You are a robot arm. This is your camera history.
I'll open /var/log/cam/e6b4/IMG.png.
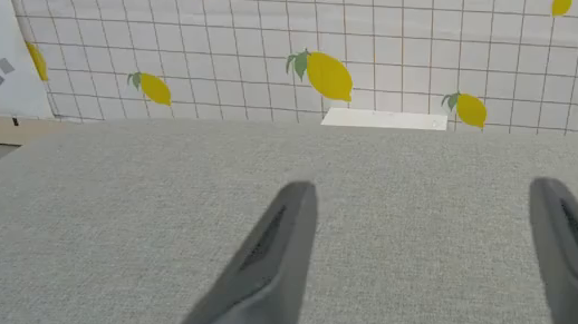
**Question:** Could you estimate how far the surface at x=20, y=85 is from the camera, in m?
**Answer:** 1.190

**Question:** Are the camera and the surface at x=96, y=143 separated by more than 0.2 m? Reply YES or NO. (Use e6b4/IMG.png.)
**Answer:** YES

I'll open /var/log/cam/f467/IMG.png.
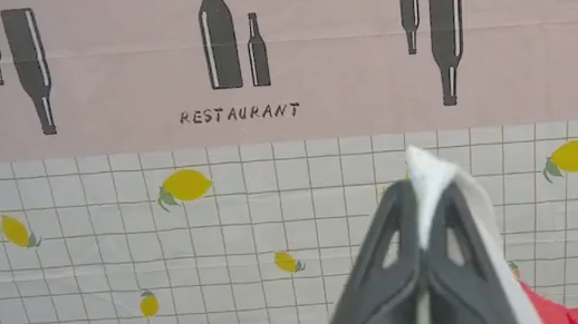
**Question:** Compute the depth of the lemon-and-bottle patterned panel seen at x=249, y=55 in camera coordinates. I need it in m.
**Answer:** 0.793

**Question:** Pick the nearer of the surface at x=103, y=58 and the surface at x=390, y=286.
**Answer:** surface at x=390, y=286

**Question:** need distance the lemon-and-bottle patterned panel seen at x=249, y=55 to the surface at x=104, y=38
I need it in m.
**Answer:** 0.200

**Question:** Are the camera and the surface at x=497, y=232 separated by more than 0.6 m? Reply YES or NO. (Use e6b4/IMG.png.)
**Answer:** NO

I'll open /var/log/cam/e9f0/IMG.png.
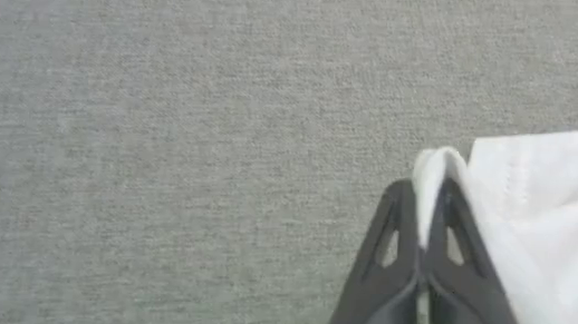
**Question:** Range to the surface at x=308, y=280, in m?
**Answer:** 0.152

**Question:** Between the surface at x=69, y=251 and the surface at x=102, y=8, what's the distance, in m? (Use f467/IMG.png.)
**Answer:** 0.389

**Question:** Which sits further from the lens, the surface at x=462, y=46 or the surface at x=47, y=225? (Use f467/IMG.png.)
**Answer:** surface at x=47, y=225

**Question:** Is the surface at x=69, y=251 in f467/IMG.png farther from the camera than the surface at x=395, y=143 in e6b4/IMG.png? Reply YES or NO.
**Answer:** YES

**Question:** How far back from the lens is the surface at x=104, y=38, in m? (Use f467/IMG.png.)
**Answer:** 0.816

